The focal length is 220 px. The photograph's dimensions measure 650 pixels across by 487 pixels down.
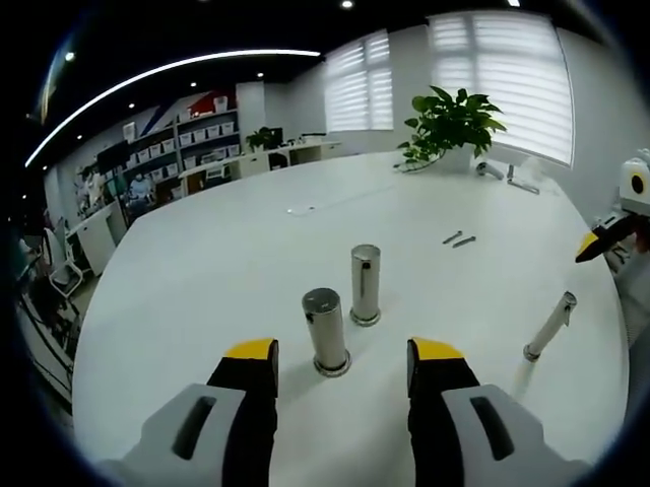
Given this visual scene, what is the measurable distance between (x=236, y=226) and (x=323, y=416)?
34.5cm

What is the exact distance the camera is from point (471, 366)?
0.389ft

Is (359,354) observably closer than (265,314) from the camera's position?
Yes

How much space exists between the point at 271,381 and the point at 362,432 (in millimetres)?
70

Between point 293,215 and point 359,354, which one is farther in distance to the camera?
point 293,215

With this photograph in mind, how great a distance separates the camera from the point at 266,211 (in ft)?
1.352

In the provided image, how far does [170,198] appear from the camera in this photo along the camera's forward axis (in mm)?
3376

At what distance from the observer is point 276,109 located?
14.626ft

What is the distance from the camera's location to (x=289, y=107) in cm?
449.6

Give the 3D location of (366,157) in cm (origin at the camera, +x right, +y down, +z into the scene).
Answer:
(13.3, -46.7, 104.0)

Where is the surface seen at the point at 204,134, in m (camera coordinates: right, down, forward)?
(-2.876, -2.410, 3.421)

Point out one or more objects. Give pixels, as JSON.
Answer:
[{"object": "pin", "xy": [548, 325]}]

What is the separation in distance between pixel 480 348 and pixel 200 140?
5.070m

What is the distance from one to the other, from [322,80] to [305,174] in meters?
4.078

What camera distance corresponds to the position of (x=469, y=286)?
19.2 cm

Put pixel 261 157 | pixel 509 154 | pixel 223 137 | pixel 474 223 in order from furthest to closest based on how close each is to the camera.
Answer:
1. pixel 223 137
2. pixel 261 157
3. pixel 509 154
4. pixel 474 223

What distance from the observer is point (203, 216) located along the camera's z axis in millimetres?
433

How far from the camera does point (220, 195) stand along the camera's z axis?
598mm
